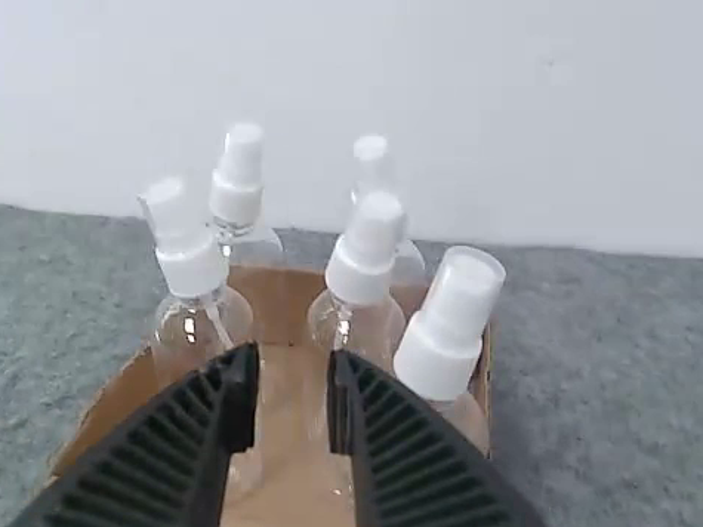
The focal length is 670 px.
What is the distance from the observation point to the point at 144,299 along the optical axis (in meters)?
0.425

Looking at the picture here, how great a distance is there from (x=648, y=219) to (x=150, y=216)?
366 millimetres

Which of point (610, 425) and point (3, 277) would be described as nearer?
point (610, 425)

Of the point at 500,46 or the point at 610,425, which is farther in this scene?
the point at 500,46

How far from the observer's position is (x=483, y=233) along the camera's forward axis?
49.0cm

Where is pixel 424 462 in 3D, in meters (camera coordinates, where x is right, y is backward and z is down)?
(0.010, -0.098, 0.029)

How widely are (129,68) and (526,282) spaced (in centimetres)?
30.8

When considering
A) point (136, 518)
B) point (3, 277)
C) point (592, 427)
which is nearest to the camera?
point (136, 518)

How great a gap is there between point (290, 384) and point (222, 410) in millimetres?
253

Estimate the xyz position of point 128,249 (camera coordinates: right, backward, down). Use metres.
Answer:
(-0.161, -0.476, -0.010)

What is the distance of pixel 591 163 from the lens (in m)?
0.452

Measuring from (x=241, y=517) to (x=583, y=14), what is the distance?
0.337 meters

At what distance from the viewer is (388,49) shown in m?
0.425

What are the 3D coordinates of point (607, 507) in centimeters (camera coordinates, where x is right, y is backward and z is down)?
(11.2, -30.5, 10.7)

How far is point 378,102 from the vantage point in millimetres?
445

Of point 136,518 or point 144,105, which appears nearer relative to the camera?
point 136,518

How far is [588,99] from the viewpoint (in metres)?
0.429

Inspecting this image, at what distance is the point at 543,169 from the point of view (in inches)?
18.05

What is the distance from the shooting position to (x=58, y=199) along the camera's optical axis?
1.688ft

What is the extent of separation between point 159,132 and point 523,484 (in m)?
0.334

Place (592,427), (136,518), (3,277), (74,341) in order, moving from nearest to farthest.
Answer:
(136,518)
(592,427)
(74,341)
(3,277)

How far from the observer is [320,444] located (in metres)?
0.327

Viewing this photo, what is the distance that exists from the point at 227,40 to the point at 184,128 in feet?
0.241
